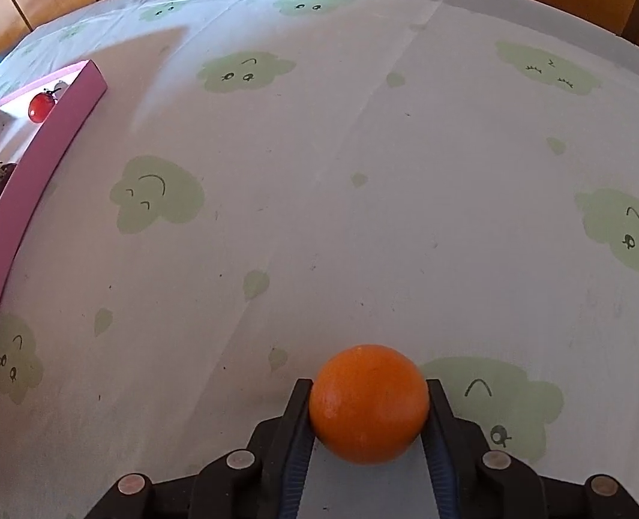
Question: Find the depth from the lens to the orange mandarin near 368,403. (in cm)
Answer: 9.0 centimetres.

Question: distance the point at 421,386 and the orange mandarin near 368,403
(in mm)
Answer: 17 millimetres.

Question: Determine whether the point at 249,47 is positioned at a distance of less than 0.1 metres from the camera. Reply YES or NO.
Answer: NO.

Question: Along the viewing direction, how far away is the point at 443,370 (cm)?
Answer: 11.8 centimetres.

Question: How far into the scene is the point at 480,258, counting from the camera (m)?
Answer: 0.133 metres.

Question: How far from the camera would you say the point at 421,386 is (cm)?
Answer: 9.6 centimetres.

